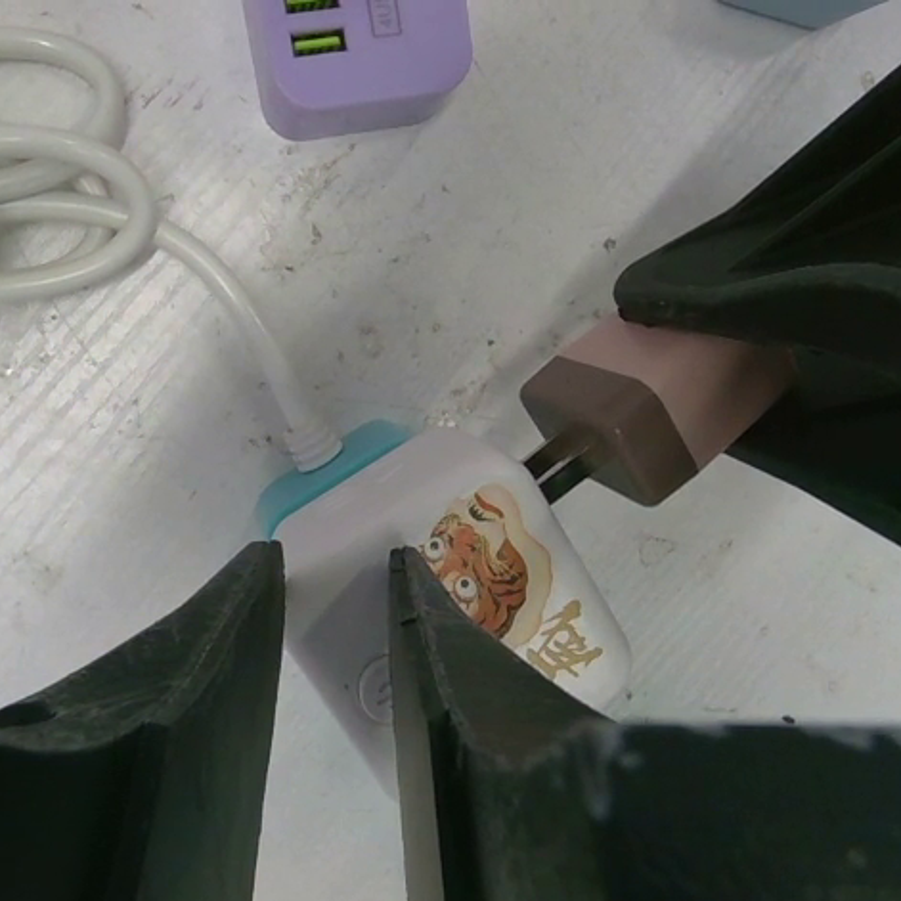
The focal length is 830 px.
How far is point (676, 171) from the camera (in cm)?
24.0
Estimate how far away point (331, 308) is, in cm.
23.0
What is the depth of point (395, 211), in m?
0.228
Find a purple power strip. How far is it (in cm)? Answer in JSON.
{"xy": [364, 62], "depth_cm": 19.1}
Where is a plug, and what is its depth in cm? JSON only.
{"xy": [645, 396], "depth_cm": 16.5}
